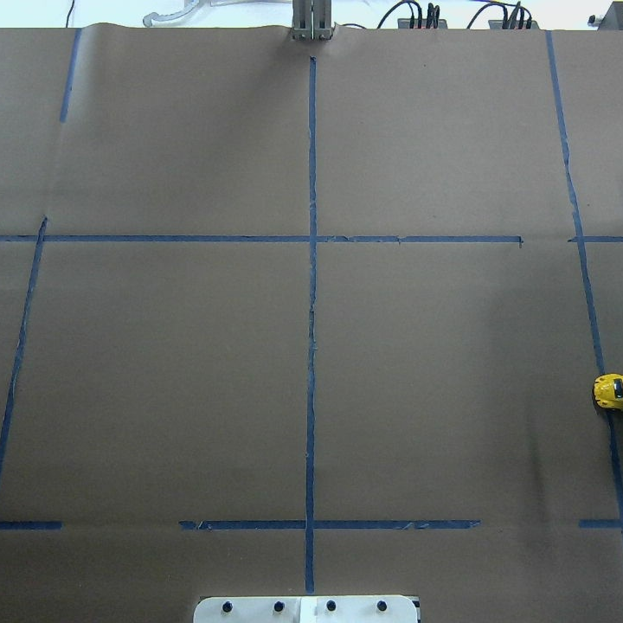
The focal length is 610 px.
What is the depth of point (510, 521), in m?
0.759
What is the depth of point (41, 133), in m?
0.962
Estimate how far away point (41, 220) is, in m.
0.901
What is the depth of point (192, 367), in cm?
82.7
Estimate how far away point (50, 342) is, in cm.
83.4
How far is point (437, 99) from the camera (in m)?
0.988
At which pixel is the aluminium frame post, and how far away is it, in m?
(311, 20), 0.993 m
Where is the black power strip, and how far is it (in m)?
(519, 20), 1.133 m
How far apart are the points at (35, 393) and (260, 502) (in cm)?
33.9
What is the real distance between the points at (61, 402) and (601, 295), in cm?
76.5
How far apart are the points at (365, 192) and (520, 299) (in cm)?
28.0
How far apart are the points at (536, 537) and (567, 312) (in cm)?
31.0
